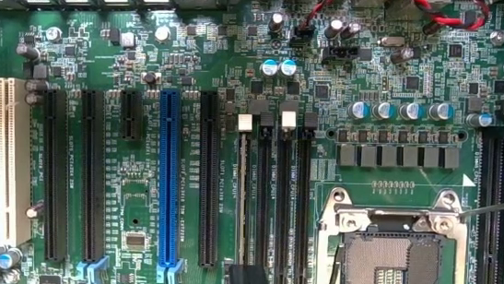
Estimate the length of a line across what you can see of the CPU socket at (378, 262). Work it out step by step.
Real span ≈ 7.7 cm
Edges: (316, 259), (465, 267)
Span in pixels = √((465 - 316)² + (267 - 259)²) = 149 px
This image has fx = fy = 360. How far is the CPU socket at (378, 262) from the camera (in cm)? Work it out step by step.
Distance from the camera = focal length · real span / span in pixels = 360 · 7.7 / 149 = 18.6 cm
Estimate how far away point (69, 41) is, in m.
0.192
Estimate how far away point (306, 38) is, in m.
0.180
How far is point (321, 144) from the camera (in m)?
0.189
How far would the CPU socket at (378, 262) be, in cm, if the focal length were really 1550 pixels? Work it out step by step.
Distance from the camera = focal length · real span / span in pixels = 1550 · 7.7 / 149 = 80.1 cm
